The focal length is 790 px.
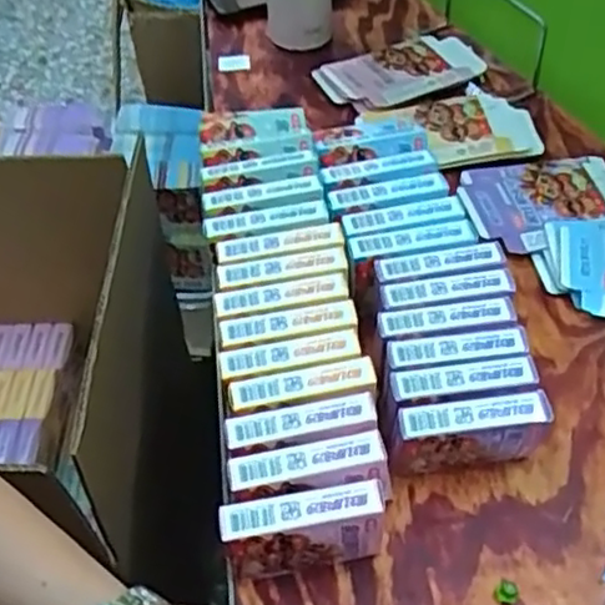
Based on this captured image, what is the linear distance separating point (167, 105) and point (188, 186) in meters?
0.179

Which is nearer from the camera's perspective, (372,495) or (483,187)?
(372,495)

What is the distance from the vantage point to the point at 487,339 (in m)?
0.519

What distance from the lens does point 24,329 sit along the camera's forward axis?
950mm

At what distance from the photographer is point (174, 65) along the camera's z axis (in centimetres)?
113.5

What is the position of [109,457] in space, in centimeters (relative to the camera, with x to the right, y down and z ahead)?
(-20.5, 16.5, 84.5)

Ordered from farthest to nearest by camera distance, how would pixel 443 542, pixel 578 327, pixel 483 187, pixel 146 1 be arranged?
pixel 146 1
pixel 483 187
pixel 578 327
pixel 443 542

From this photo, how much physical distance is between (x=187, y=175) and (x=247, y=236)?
1.514ft

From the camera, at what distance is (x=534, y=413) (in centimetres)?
48.6

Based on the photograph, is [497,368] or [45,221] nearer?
[497,368]

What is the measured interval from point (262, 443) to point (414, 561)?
0.124 meters

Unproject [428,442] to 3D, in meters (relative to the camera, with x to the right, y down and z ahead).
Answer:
(0.078, 0.087, 0.484)

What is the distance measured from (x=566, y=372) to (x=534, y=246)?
0.410 ft

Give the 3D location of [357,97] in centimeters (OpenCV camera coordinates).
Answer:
(5.6, -20.5, 80.4)

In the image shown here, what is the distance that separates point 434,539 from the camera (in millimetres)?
498

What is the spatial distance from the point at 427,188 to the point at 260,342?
0.193 metres

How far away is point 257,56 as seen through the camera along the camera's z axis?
88.2 centimetres

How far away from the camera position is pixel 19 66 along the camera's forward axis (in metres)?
2.112

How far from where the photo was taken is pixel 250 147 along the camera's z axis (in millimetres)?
670

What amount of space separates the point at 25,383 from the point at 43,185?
0.876 ft

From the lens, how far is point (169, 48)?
44.66 inches

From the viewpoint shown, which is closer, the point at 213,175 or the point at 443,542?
the point at 443,542

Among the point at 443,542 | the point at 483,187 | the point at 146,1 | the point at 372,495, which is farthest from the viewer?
the point at 146,1
